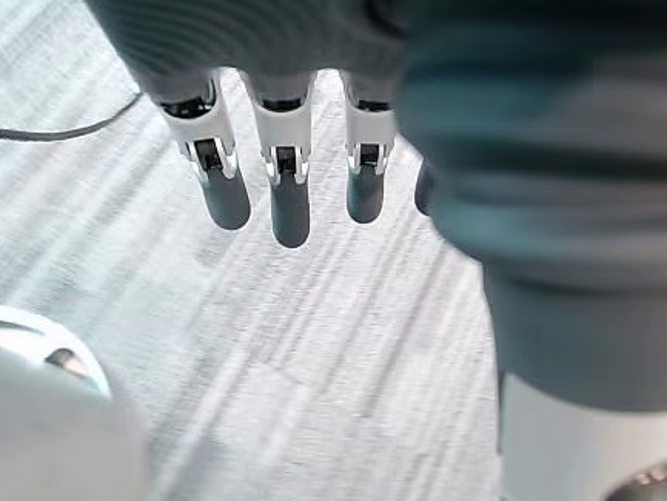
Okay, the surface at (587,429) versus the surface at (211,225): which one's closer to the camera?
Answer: the surface at (587,429)
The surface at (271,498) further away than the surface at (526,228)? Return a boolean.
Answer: true
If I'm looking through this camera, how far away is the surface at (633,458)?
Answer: 2.5 in
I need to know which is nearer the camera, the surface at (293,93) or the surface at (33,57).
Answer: the surface at (293,93)
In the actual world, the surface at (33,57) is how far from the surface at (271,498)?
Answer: 22.9 in
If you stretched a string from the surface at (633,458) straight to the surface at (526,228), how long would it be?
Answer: 1.5 in
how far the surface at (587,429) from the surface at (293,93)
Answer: 2.8 in
